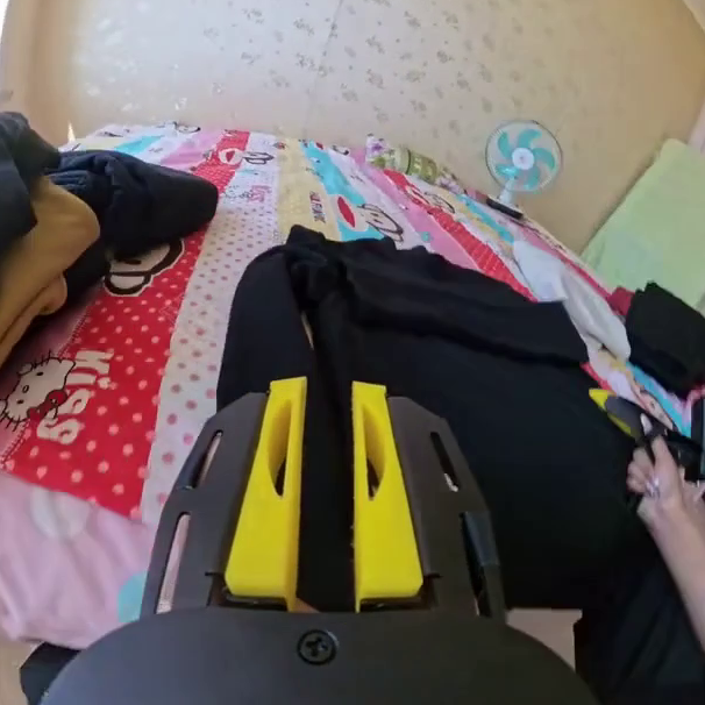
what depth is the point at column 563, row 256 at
123.2 cm
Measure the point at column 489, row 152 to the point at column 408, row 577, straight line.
186.1 cm
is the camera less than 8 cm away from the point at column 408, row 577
Yes
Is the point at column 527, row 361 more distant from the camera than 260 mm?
Yes
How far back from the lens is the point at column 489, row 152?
142.6 cm
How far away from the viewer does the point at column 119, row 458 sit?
17.7 cm
